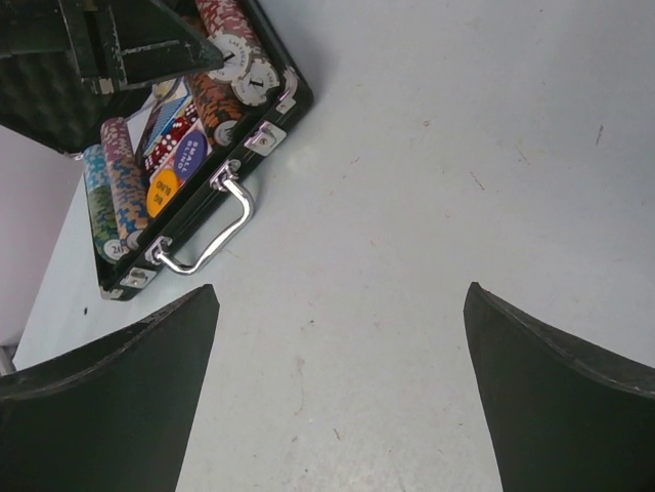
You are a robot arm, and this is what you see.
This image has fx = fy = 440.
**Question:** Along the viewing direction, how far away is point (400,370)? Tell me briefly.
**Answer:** 26.8 cm.

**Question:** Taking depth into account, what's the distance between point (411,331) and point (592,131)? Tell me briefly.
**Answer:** Looks like 14.9 cm.

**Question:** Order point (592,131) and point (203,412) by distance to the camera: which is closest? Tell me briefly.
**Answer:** Point (592,131), I think.

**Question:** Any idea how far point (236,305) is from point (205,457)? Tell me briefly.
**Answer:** Looks like 12.5 cm.

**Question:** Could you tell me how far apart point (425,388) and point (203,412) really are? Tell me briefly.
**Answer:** Estimated: 20.9 cm.

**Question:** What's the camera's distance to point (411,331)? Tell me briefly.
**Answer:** Roughly 26.9 cm from the viewpoint.

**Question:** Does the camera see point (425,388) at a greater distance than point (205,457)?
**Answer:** no

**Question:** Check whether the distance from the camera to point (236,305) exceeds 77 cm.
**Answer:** no

